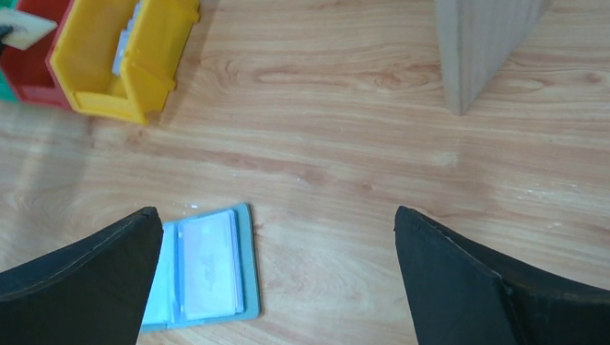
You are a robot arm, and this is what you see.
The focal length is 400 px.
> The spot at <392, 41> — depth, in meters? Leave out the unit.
0.369
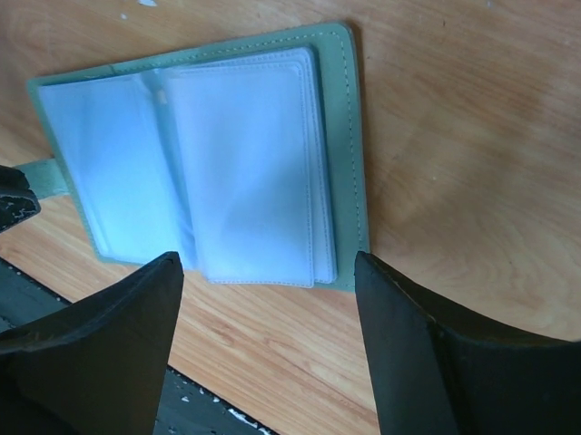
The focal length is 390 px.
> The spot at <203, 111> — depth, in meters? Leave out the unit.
0.148
